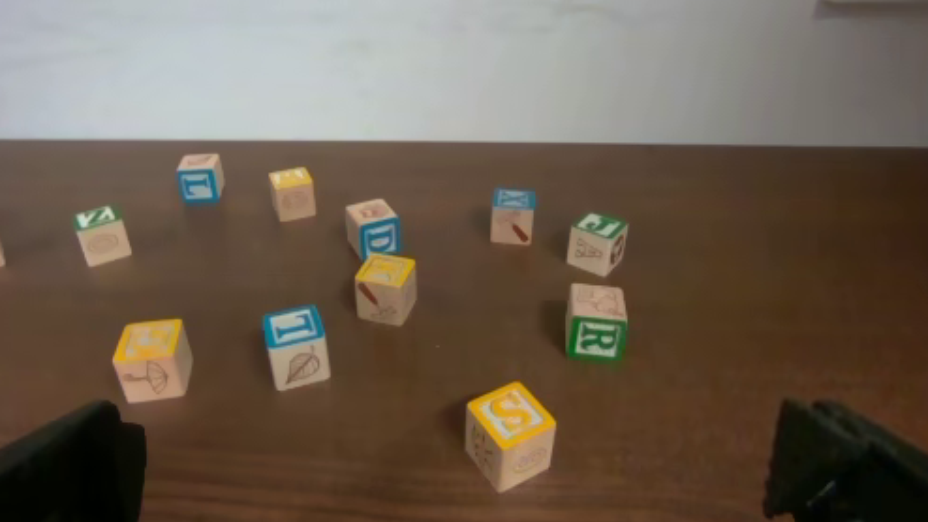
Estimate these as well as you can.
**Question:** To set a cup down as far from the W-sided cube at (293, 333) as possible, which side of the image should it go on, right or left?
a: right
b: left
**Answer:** a

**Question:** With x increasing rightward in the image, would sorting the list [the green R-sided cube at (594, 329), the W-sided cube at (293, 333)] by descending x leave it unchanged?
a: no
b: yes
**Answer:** b

